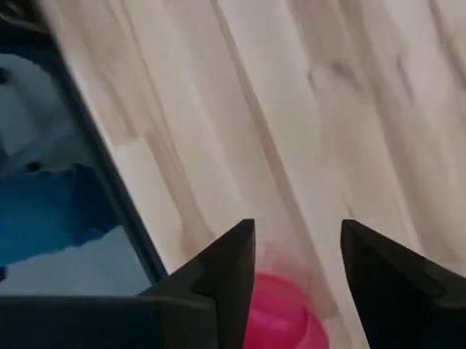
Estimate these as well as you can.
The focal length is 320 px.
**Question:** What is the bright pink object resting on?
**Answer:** The light wooden surface

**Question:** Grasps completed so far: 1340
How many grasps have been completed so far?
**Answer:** 1340 grasps

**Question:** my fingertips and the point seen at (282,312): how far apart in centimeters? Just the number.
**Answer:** 19.0

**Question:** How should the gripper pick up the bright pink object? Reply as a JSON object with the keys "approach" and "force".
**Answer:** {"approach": "centre the open jaws over it and close them slowly", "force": "gentle"}

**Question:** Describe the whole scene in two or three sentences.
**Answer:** A black gripper with two open jaws hovers over a pale, wood-grained surface, with a bright pink object near the jaws. A dark edge runs down the left side, and beyond it are blurry blue and grey areas. The picture is rather soft and out of focus.

